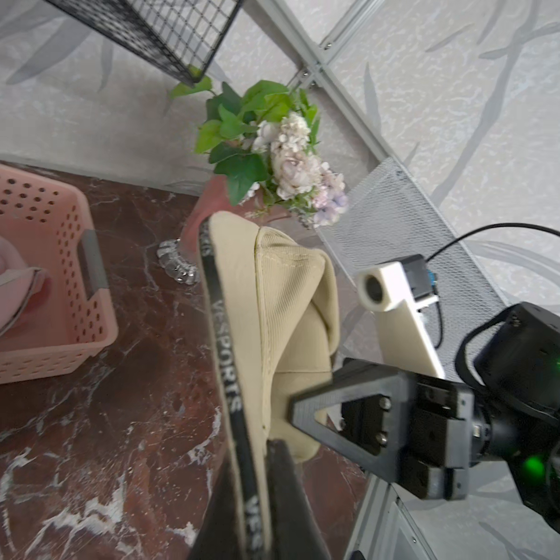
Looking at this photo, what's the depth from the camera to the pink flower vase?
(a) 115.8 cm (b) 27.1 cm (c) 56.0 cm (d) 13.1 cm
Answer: (c)
